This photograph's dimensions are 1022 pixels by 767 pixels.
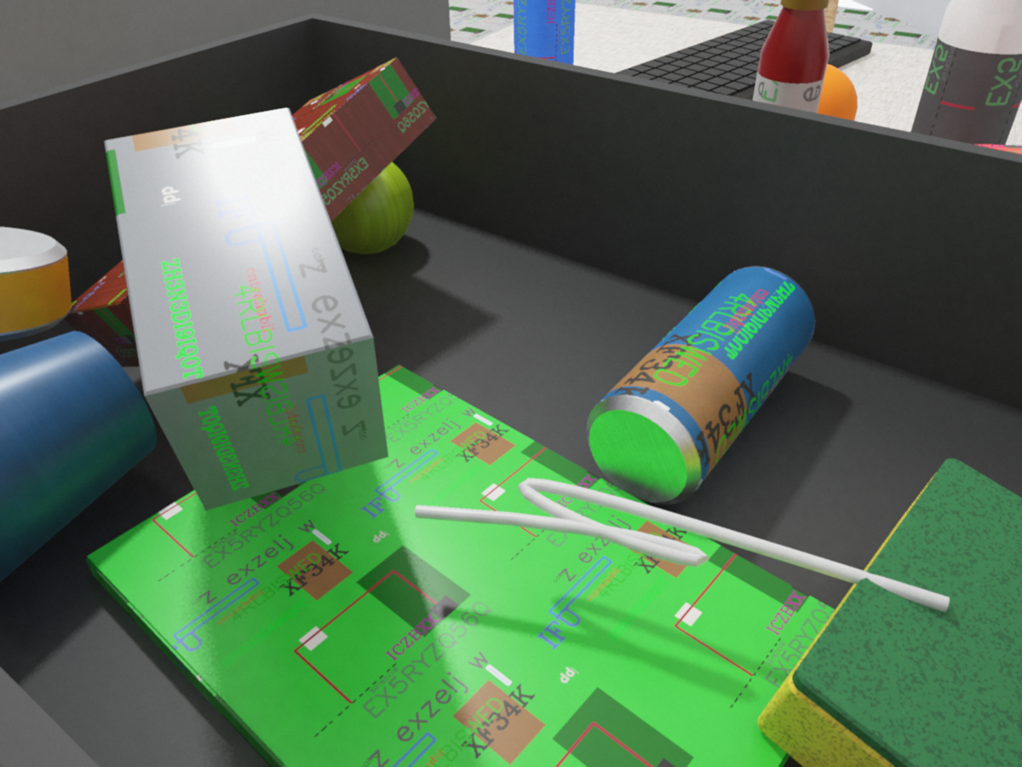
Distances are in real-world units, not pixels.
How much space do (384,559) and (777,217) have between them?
26.6 centimetres

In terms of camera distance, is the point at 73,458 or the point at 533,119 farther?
the point at 533,119

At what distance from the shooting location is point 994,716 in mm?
227

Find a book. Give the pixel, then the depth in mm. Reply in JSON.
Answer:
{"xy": [459, 614], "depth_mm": 295}

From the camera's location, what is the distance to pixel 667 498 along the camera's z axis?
0.34 m

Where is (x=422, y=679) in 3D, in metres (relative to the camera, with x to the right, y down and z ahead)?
(-0.029, 0.099, 0.275)

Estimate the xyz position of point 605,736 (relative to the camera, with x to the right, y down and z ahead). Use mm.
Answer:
(30, 111, 258)

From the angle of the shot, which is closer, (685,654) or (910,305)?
(685,654)

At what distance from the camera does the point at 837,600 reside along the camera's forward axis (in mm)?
314

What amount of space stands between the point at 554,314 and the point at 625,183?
0.279 feet

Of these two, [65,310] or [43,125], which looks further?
[43,125]

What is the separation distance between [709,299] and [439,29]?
0.94m

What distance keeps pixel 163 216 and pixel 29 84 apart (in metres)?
0.58

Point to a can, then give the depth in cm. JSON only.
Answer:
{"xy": [700, 386], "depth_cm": 33.2}

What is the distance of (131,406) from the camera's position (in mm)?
329

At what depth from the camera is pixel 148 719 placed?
279 millimetres

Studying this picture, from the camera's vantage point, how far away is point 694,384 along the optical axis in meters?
0.33

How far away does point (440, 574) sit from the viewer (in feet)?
1.02

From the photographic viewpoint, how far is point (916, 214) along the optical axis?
38.5 cm
